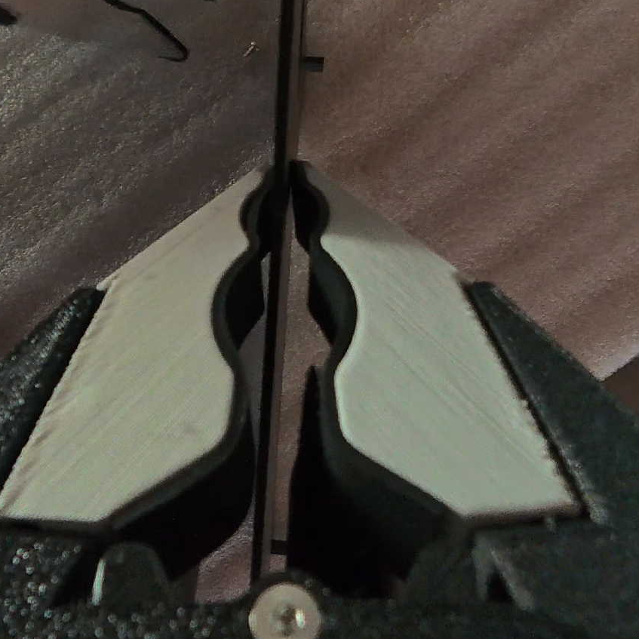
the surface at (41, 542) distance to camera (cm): 6.4
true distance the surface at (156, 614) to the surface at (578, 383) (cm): 5.7
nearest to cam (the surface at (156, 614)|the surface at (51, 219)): surface at (156, 614)
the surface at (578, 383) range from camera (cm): 8.2
